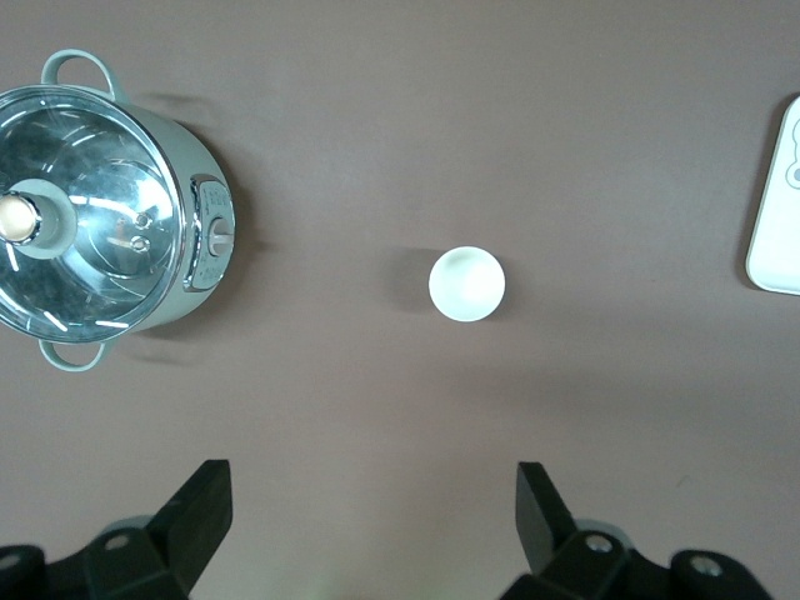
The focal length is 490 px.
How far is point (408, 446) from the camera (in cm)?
61.0
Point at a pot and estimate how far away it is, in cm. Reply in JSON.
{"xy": [108, 211], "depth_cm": 51.4}
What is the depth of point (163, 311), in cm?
49.2
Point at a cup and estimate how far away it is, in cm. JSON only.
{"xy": [468, 284], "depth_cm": 49.9}
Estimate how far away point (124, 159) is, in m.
0.51
